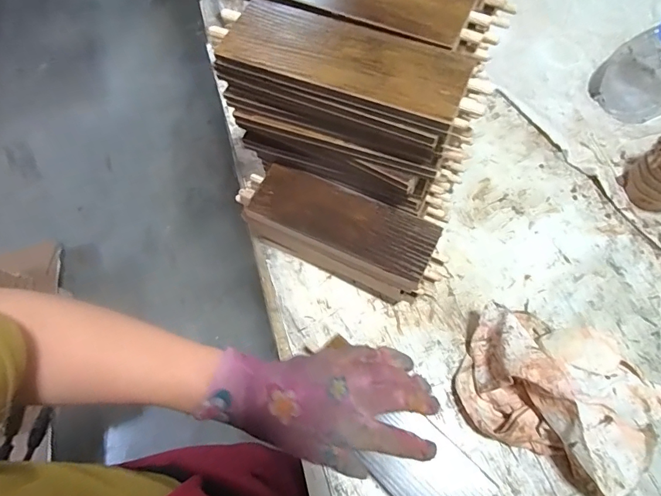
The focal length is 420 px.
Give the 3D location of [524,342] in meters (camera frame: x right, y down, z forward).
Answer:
(0.171, 0.083, 0.364)

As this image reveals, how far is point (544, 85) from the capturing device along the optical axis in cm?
57.7

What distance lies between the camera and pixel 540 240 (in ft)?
1.59

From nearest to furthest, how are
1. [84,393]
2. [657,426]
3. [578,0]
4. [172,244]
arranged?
[84,393] → [657,426] → [578,0] → [172,244]

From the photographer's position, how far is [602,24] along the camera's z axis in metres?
0.61

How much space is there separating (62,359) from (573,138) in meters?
0.59

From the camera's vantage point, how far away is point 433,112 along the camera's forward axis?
284 mm

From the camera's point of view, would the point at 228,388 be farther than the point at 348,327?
No

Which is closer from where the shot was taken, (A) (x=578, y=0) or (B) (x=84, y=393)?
(B) (x=84, y=393)

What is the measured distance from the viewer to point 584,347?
0.41m

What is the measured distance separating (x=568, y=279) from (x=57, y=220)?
5.790ft

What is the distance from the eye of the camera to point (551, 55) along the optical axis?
1.953ft

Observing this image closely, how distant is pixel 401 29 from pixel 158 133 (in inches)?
68.04

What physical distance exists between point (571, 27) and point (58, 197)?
1805 millimetres

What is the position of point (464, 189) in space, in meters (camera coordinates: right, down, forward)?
(0.167, -0.073, 0.518)

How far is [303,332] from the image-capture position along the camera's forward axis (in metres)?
0.46

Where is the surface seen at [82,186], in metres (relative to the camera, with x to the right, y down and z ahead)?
(-0.983, -0.246, 1.745)

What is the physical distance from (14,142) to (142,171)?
57.6 centimetres

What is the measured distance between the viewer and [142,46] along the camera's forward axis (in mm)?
2153

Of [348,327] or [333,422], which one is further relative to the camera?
[348,327]

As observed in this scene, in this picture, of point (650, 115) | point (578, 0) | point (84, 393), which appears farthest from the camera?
point (578, 0)

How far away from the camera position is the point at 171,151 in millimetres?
1780

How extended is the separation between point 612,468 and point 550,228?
0.26m
